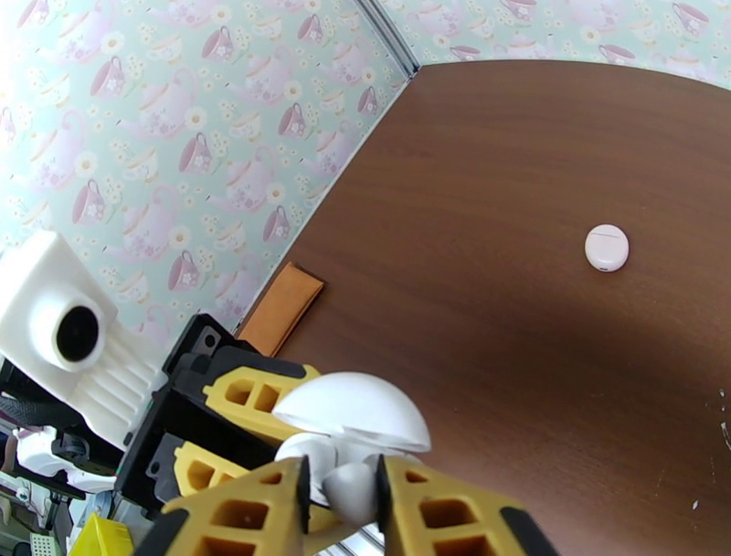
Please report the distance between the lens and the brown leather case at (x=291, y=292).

53.4 cm

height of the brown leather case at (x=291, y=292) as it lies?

2.0 cm

